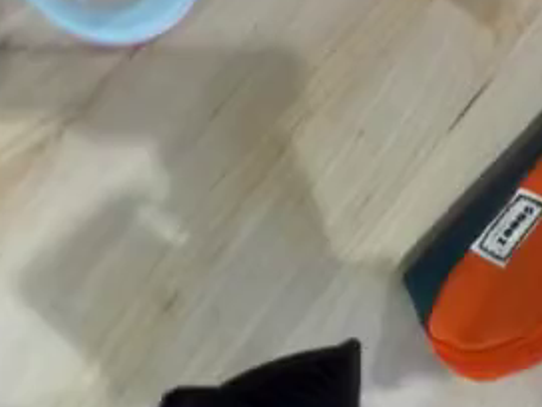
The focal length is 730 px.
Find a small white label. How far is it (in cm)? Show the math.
Location: (509, 230)
Endpoints: (486, 259), (536, 194)
Size in the image = sqrt((536 - 486)^2 + (259 - 194)^2) = 82 px
True size: about 3.7 cm
Depth = focal length * true size / size in the image = 730 * 3.7 / 82 = 32.9 cm
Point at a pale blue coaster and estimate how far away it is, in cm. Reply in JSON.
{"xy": [132, 24], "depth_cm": 30.7}
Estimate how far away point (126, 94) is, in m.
0.323
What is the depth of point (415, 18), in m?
0.352
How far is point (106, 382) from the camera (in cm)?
33.6
